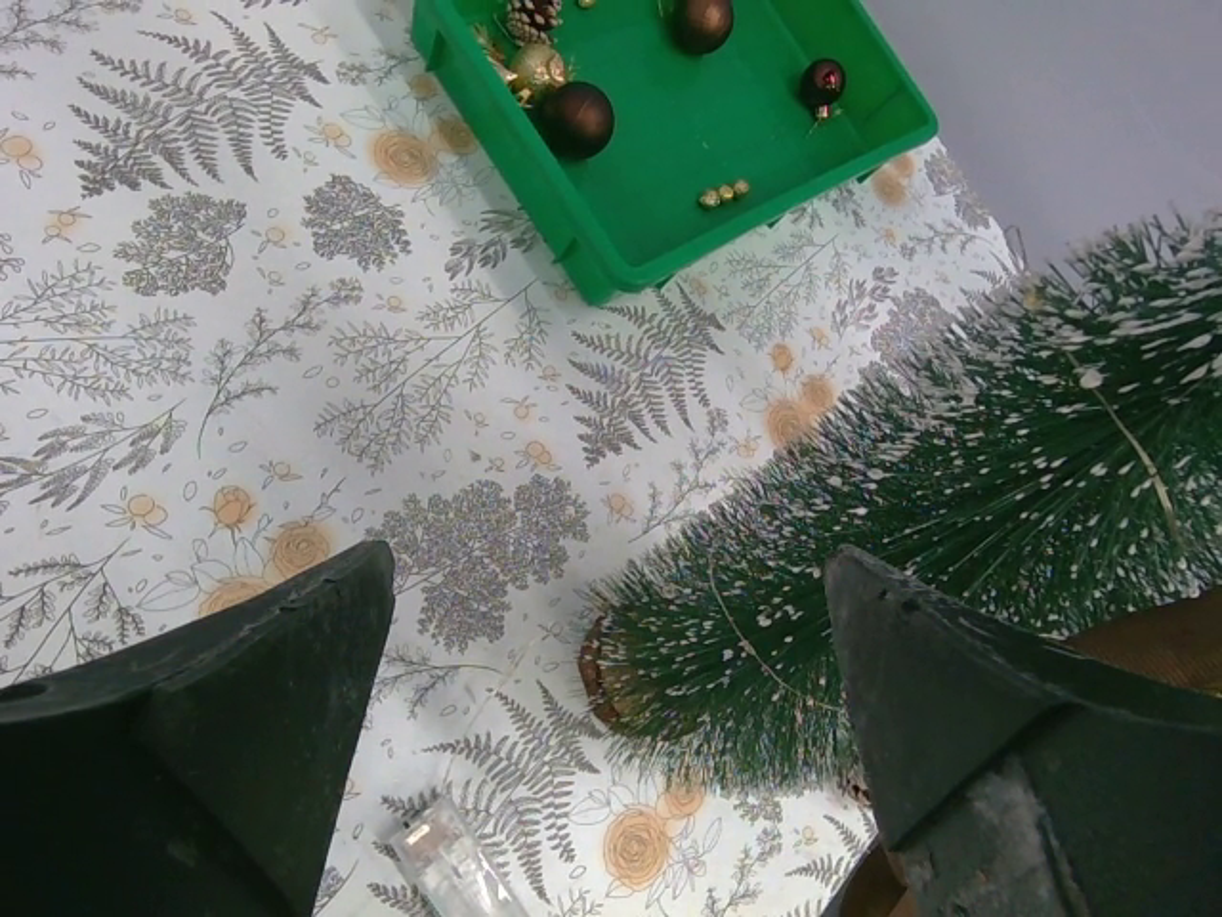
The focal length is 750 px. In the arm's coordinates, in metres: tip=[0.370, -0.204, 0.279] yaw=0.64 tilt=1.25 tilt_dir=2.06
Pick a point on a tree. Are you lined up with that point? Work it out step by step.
Tree: pixel (1028, 463)
Spot straight below the gripper: (388, 665)
Error right in the image ≈ 0.078 m
Error up in the image ≈ 0.021 m
Image right, in the arm's axes = (cos(yaw), sin(yaw)) = (cos(0.64), sin(0.64)) = (0.802, 0.597)
Image up, in the arm's axes = (-sin(yaw), cos(yaw)) = (-0.597, 0.802)
Move = error right × image right + error up × image up = 0.078 × (0.802, 0.597) + 0.021 × (-0.597, 0.802) = (0.050, 0.063) m
Target = tip + move = (0.370, -0.204) + (0.050, 0.063) = (0.420, -0.141) m
Distance to move = √(0.050² + 0.063²) = 0.080 m
Lined up (within 0.02 m)? 0.080 ≥ 0.02, so no
